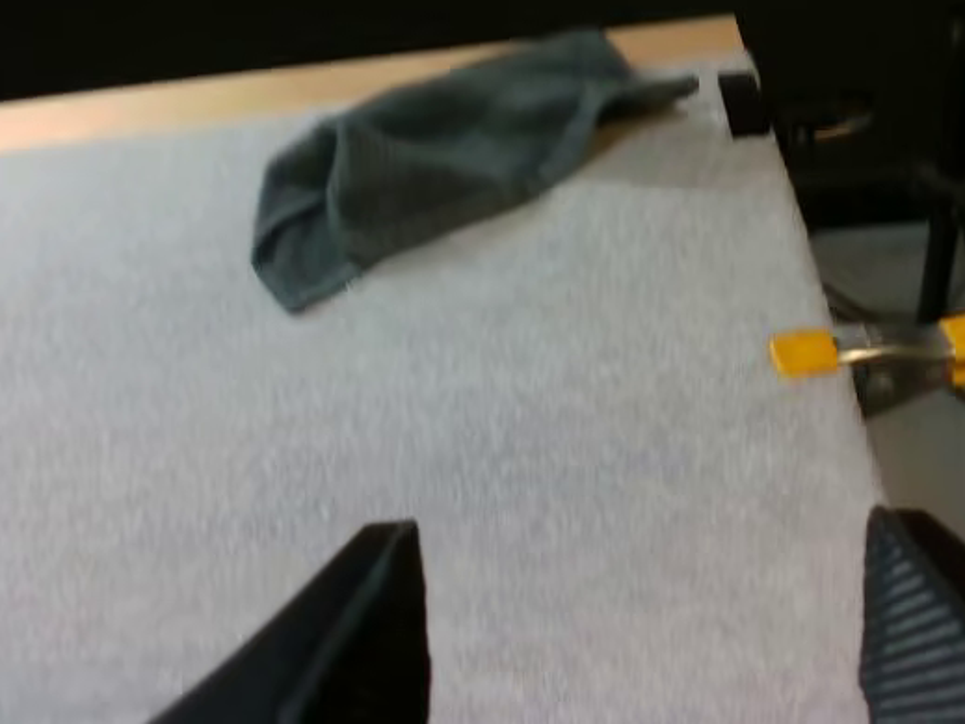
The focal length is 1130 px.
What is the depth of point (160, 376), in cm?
63.8
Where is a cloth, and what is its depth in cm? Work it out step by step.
Position in the image: (430, 157)
Edge pixels: (255, 242), (625, 63)
Span in the image = sqrt((625 - 255)^2 + (242 - 63)^2) = 411 px
Physical span: about 26.1 cm
Depth = focal length * physical span / span in the image = 1130 * 26.1 / 411 = 71.8 cm
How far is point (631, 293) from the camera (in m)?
0.650
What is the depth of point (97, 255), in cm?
70.2
